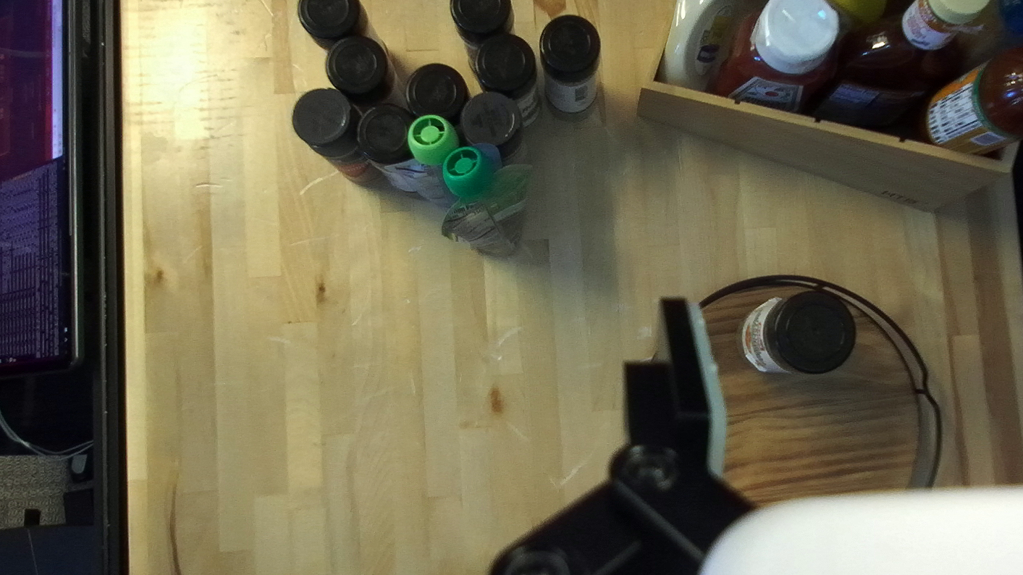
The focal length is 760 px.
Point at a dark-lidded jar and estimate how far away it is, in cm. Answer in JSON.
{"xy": [322, 116], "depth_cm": 53.8}
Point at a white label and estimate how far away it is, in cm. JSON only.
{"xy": [775, 95], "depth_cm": 57.7}
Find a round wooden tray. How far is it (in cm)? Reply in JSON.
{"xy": [824, 429], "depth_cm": 62.0}
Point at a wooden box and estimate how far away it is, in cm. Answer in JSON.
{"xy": [887, 165], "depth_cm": 58.9}
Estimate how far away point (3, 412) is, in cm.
94.3
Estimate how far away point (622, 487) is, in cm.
10.3
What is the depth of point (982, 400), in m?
0.650
